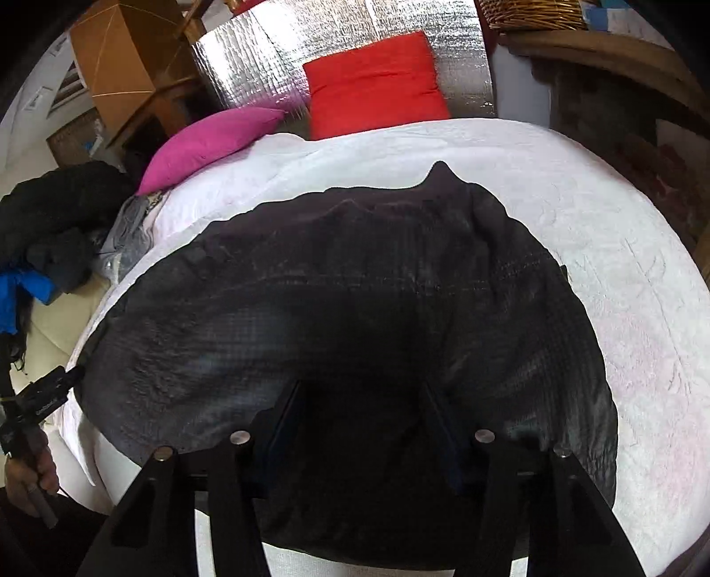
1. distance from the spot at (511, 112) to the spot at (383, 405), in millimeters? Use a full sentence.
Measured point to point, the spot at (511, 112) and the spot at (383, 405) are 1019 mm apart.
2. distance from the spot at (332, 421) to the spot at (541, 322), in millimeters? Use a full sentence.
Measured point to point, the spot at (332, 421) and the spot at (541, 322) are 120 mm apart.
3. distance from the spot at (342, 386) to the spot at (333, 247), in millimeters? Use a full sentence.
Measured point to point, the spot at (342, 386) and the spot at (333, 247) are 89 mm apart.
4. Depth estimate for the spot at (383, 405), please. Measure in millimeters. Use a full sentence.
The camera's distance to the spot at (383, 405) comes out to 127 mm.
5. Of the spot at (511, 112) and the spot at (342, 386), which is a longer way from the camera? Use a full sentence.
Of the spot at (511, 112) and the spot at (342, 386), the one with the larger depth is the spot at (511, 112).
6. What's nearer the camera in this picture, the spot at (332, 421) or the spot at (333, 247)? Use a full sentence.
Looking at the spot at (332, 421) and the spot at (333, 247), what sits nearer the lens is the spot at (332, 421).
